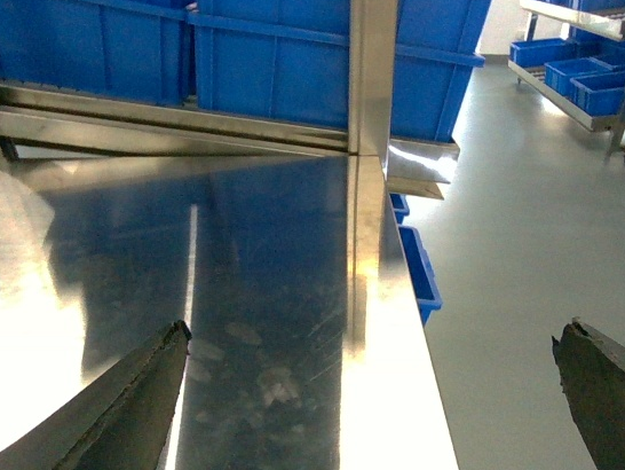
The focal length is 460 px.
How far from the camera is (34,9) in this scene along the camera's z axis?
0.770m

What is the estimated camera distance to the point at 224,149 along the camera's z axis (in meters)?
0.760

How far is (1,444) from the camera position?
1.019ft

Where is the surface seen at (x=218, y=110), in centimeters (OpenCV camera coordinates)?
(-16.3, -21.5, 79.6)

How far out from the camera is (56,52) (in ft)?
2.640

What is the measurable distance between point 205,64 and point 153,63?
0.370ft

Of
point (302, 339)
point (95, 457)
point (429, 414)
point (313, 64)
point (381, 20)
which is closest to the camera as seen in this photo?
point (95, 457)

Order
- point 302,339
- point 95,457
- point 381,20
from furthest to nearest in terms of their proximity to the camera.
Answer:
point 381,20, point 302,339, point 95,457

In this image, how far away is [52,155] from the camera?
2.567 ft

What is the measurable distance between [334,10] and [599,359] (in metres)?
0.720

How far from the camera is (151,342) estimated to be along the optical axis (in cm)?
9.4

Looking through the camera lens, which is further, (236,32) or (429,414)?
(236,32)

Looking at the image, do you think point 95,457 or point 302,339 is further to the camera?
point 302,339

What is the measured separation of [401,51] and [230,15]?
0.273m

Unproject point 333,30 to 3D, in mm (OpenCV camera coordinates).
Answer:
(33, -321, 714)

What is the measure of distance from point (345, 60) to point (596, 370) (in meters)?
0.723

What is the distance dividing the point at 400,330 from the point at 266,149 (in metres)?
0.450

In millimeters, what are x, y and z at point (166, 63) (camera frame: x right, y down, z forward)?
(-255, -299, 805)

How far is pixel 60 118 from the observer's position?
2.420 ft

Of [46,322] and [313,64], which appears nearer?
[46,322]

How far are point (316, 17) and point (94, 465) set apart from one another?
0.737 m

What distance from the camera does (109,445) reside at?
0.077 metres

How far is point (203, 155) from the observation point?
76.4cm
